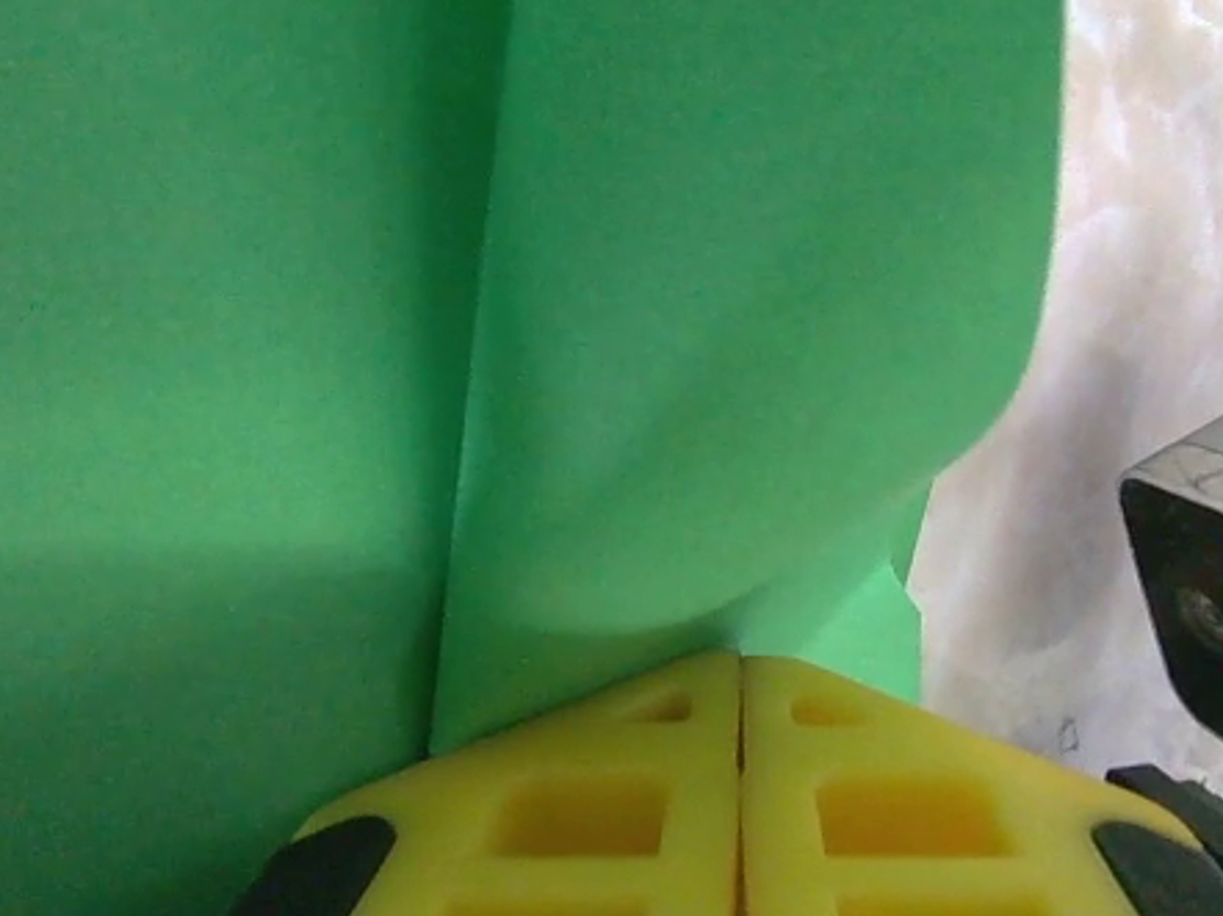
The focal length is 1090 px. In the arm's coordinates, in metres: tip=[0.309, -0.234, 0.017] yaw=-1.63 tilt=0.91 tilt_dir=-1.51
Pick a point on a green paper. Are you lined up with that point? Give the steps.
Green paper: pixel (770, 225)
Where the gripper would land if it went straight down: (700, 686)
Error right in the picture ~ -0.013 m (as if seen from straight overhead; perspective puts the point's pixel right of the landing spot)
Error up in the picture ~ 0.047 m
Picture right, in the arm's axes = (cos(yaw), sin(yaw)) = (cos(-1.63), sin(-1.63)) = (-0.059, -0.998)
Picture up, in the arm's axes = (-sin(yaw), cos(yaw)) = (0.998, -0.059)
Move = error right * picture right + error up * picture up = -0.013 * (-0.059, -0.998) + 0.047 * (0.998, -0.059) = (0.048, 0.010) m
Goal = tip + move = (0.309, -0.234) + (0.048, 0.010) = (0.357, -0.224) m
Length of the move = sqrt(0.048**2 + 0.010**2) = 0.049 m
Lined up (within 0.02 m)? 0.049 >= 0.02, so no
